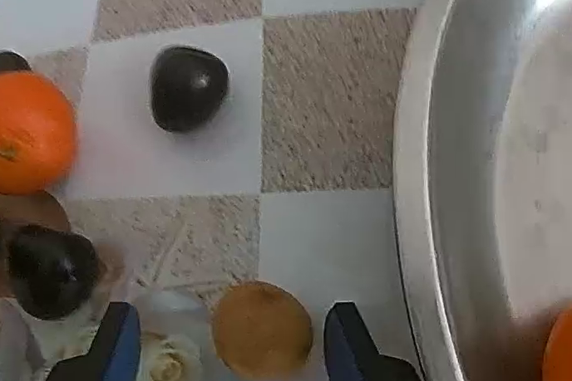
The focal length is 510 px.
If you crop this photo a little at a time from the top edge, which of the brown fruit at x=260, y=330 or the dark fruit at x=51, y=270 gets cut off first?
the dark fruit
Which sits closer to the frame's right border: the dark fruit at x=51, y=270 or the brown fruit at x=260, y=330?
the brown fruit
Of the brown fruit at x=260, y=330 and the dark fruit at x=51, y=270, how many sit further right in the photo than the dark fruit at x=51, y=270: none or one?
one
